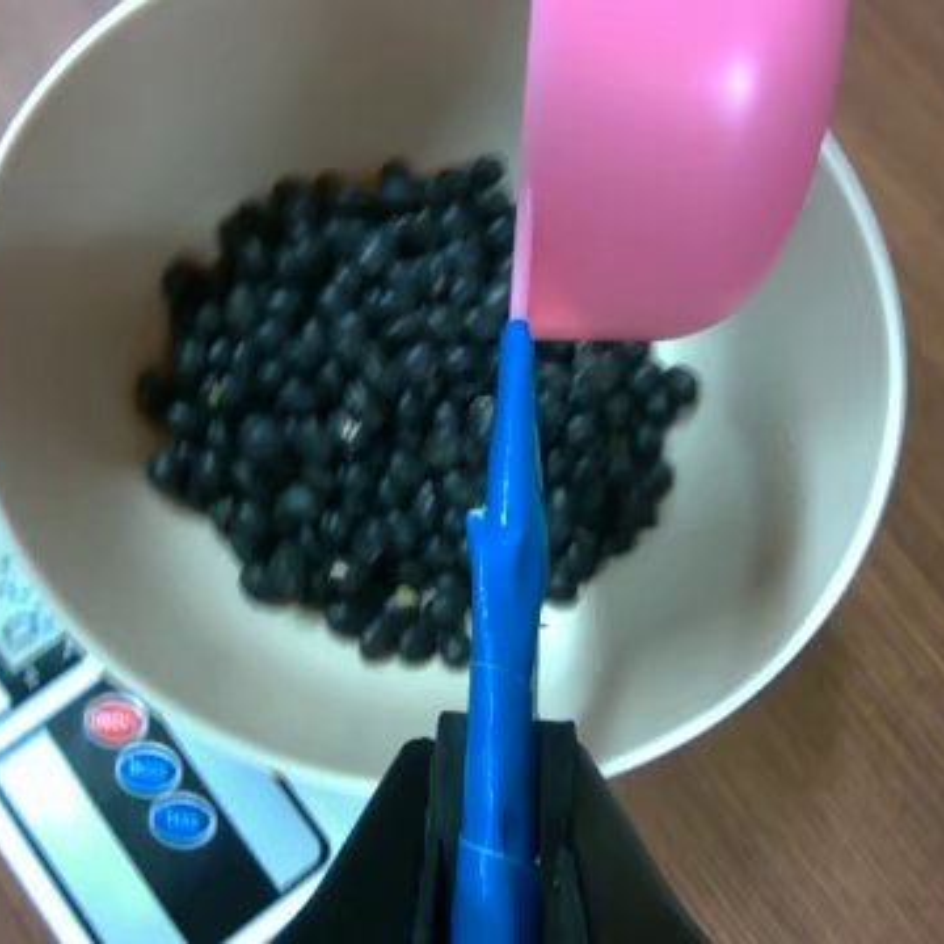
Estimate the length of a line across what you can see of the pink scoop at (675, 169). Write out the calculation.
True span ≈ 3.8 cm
Opposite edges: (525, 169), (814, 169)
Apparent span = 814 − 525 = 289 px
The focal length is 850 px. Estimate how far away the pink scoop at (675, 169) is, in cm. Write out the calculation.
Distance from the camera = focal length × true span ÷ apparent span = 850 × 3.8 ÷ 289 = 11.2 cm
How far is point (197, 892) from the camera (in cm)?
19.6
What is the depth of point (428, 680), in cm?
18.7
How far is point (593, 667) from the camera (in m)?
0.180
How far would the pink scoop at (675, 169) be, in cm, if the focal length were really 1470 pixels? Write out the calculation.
Distance from the camera = focal length × true span ÷ apparent span = 1470 × 3.8 ÷ 289 = 19.3 cm
